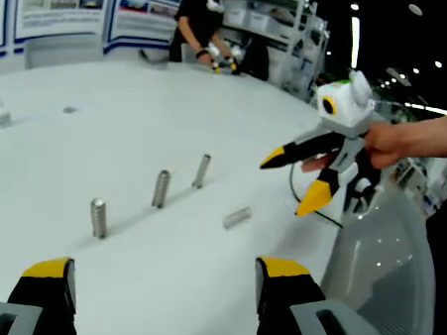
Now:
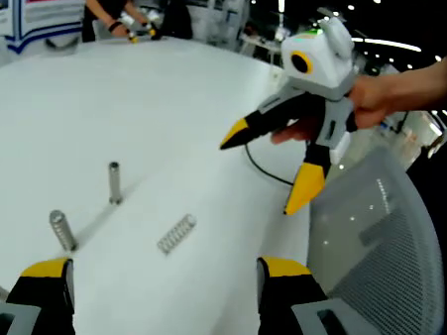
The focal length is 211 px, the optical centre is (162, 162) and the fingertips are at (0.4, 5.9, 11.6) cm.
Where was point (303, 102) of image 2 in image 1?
[330, 140]
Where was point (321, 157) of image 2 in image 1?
[331, 178]
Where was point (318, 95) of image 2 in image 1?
[341, 134]
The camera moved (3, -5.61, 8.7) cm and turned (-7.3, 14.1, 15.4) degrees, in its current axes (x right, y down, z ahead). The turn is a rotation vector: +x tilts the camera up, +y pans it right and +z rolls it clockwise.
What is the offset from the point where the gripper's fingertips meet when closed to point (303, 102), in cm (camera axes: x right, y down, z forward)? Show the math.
Match in image 1: (330, 140)
Lens distortion: too large to triangulate
Depth by eye ≈ 19.7 cm
Right of the camera ≈ 16.4 cm
Down from the camera ≈ -6.9 cm
Offset = (right, down, depth) − fingertips = (16.4, -6.9, 19.7) − (0.4, 5.9, 11.6) = (16.0, -12.8, 8.1) cm
If I closed now, would that point be between the fingertips? no
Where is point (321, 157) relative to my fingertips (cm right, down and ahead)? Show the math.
Match in image 1: (331, 178)
Lens distortion: too large to triangulate
Depth by eye ≈ 14.0 cm
Right of the camera ≈ 13.4 cm
Down from the camera ≈ -0.4 cm
Offset = (right, down, depth) − fingertips = (13.4, -0.4, 14.0) − (0.4, 5.9, 11.6) = (13.0, -6.3, 2.4) cm
If I closed now, would that point be between the fingertips? no
